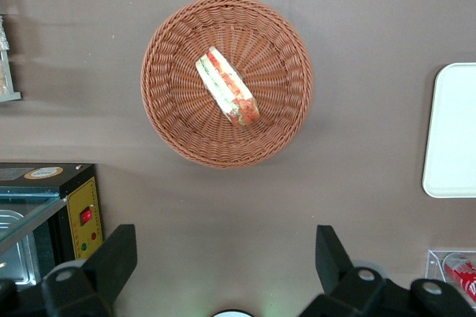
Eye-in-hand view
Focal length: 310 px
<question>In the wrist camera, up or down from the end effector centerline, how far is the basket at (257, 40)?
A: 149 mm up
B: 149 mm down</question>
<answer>A: 149 mm up</answer>
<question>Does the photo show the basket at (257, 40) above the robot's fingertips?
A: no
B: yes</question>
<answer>B: yes</answer>
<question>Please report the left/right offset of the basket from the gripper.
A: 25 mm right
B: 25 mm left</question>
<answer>A: 25 mm right</answer>
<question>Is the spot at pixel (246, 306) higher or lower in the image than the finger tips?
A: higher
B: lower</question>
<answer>B: lower</answer>
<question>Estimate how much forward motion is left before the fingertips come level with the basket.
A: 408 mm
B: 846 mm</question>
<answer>A: 408 mm</answer>
